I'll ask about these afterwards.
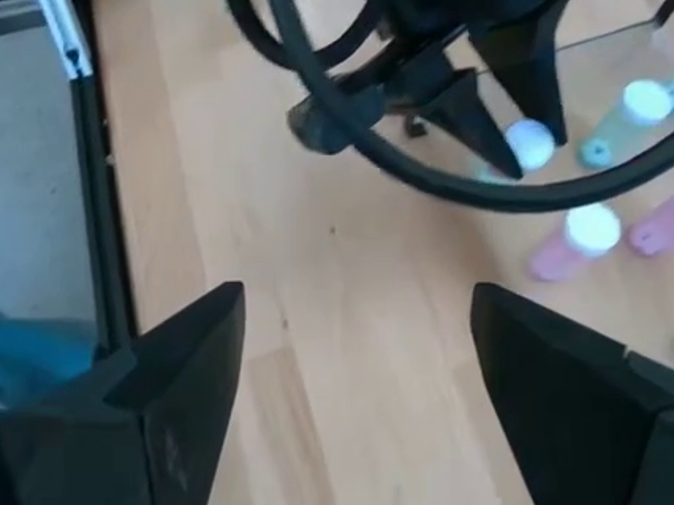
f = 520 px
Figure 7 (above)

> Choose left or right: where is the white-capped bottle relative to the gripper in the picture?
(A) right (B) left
A
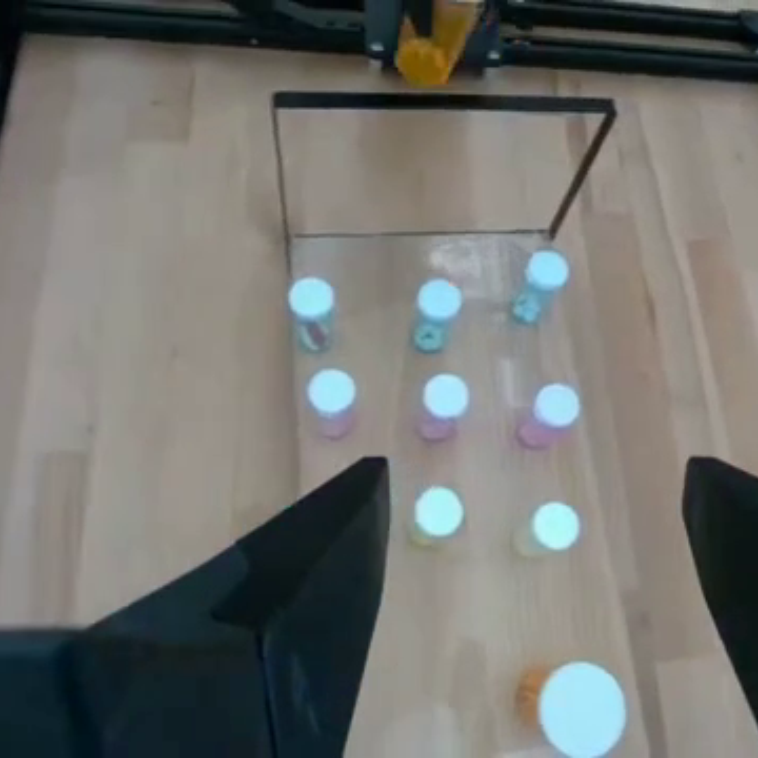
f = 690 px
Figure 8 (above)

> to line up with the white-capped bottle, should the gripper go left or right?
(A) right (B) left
A
